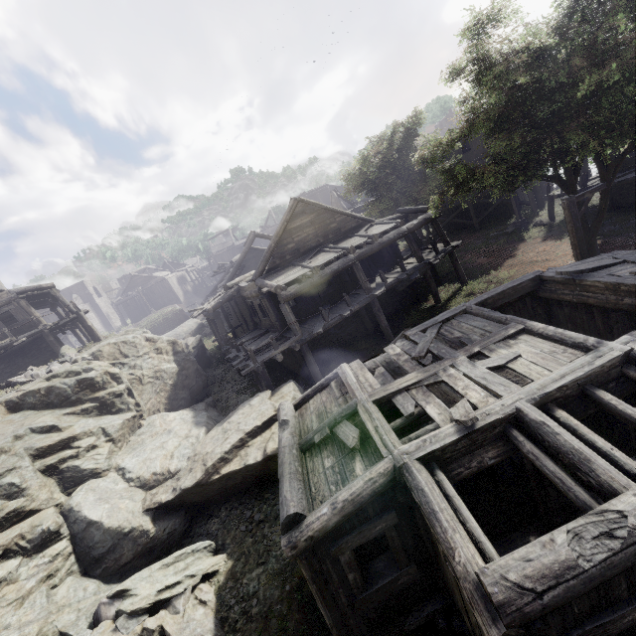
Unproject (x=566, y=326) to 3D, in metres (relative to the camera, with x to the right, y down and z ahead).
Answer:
(7.79, 0.26, 9.95)

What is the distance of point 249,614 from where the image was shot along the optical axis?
743cm

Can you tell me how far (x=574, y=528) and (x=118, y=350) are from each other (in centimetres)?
1974

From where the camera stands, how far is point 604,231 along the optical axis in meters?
19.1

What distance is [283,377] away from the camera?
59.7 feet

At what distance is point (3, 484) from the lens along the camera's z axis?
909 cm

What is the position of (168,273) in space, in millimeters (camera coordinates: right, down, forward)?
(-27822, -8226, 59156)

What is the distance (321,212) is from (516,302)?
11228 millimetres

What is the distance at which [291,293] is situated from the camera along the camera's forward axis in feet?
49.4

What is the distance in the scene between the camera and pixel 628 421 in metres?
4.91

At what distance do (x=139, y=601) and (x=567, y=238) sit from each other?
2663 centimetres

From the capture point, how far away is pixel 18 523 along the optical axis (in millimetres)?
8992

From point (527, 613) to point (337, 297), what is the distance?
15.7 metres

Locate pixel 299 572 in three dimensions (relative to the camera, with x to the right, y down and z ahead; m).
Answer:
(-0.44, 6.13, 7.64)

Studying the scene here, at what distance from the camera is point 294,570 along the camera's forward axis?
25.4 ft

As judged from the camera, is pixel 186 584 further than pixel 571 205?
No

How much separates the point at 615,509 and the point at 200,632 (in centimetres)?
844

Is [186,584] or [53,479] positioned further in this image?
[53,479]

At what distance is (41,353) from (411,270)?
25474mm

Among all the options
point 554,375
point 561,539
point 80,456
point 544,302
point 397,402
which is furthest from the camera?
point 80,456

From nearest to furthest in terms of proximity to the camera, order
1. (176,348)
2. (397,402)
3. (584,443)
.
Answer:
(584,443)
(397,402)
(176,348)

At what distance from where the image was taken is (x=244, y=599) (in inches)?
307

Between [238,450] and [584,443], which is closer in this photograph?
[584,443]
